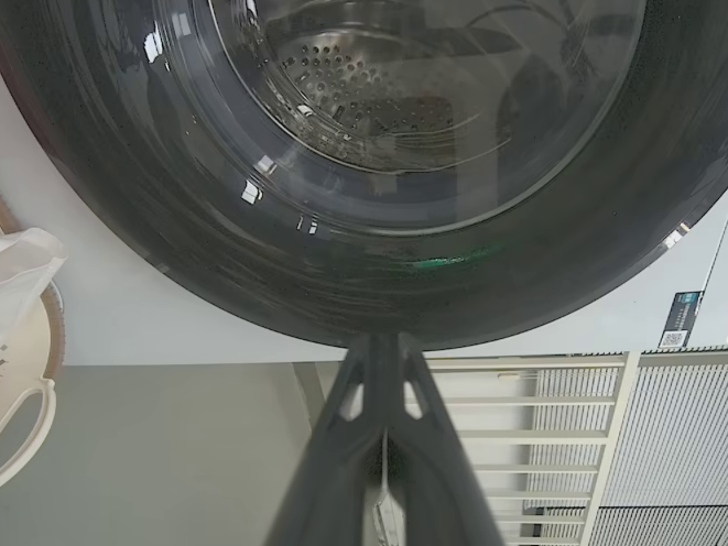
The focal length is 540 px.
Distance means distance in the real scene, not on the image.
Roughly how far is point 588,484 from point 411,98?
2.109m

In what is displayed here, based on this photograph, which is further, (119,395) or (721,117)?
(119,395)

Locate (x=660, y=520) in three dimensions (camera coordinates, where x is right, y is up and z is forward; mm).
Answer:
(1320, -1102, 2247)

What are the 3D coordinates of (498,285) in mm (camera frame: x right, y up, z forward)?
(108, -10, 422)

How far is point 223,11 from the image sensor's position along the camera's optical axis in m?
0.378

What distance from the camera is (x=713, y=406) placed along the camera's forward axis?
1830 millimetres

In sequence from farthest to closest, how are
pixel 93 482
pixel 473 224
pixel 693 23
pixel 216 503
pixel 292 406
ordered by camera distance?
pixel 292 406, pixel 216 503, pixel 93 482, pixel 473 224, pixel 693 23

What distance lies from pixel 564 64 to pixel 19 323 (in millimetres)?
507

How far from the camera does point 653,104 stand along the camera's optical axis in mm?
345

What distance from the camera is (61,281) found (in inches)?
20.10

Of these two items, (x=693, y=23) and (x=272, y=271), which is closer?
(x=693, y=23)

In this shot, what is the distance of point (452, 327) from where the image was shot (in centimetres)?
44.0

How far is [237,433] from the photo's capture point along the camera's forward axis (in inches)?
50.67

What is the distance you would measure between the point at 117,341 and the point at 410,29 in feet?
1.361

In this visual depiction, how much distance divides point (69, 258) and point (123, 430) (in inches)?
18.04

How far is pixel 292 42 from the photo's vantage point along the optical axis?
39.3cm

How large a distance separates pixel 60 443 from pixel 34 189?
0.407 m

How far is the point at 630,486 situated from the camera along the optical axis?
213.8 centimetres

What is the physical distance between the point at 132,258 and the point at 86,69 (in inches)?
7.13

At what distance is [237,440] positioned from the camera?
4.210 feet

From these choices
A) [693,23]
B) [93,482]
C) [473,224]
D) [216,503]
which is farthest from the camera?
[216,503]

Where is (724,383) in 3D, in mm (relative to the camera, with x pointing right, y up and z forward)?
(1250, -383, 1764)

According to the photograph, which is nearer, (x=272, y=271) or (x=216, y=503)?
(x=272, y=271)
